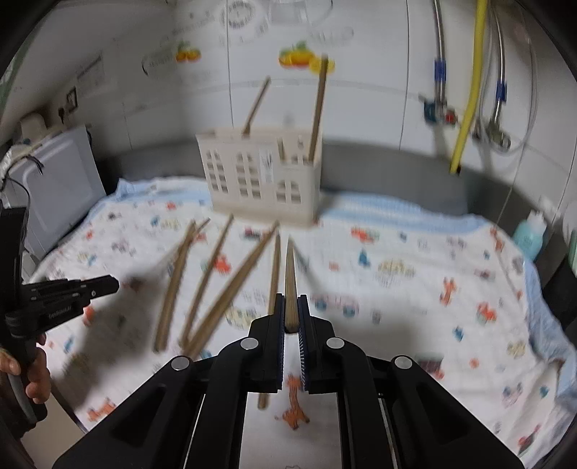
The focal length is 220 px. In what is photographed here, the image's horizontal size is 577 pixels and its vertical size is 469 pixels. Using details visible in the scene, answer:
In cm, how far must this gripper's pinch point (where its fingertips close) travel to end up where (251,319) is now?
11.6

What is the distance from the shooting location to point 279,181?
305mm

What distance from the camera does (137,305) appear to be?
0.235 meters

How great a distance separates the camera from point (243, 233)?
34.4cm

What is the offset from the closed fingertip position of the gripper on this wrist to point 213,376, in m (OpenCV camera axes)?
(-0.024, 0.004, -0.071)

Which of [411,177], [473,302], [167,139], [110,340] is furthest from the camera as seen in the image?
[167,139]

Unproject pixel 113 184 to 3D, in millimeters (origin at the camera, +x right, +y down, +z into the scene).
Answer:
(-549, -190, 520)

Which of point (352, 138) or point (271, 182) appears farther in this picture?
point (352, 138)

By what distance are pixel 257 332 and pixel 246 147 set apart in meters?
0.262

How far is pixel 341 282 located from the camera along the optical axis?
26.5cm

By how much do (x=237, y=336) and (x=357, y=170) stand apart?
343mm

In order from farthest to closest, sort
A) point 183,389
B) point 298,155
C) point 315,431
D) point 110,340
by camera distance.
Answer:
point 298,155
point 110,340
point 315,431
point 183,389

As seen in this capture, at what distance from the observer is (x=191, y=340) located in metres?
0.205

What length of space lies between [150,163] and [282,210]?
0.387 metres

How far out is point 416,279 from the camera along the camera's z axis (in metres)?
0.262

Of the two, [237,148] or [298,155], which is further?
[298,155]

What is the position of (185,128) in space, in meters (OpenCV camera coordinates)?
(-0.232, -0.264, 0.413)

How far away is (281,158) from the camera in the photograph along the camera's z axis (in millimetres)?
281

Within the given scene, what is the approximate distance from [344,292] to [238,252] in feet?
0.505

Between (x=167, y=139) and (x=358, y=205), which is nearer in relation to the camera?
(x=358, y=205)

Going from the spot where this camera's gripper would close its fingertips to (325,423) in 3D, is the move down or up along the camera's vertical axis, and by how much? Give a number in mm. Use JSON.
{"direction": "down", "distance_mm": 116}

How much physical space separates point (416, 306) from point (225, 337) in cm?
22.3

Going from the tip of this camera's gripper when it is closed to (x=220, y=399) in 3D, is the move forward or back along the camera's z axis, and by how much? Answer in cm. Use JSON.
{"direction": "back", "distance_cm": 8.1}

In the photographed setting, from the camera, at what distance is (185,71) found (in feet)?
1.058

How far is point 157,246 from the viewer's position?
0.323 m

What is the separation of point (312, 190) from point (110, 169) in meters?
0.625

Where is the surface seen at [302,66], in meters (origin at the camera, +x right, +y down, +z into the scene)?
(0.026, -0.315, 0.299)
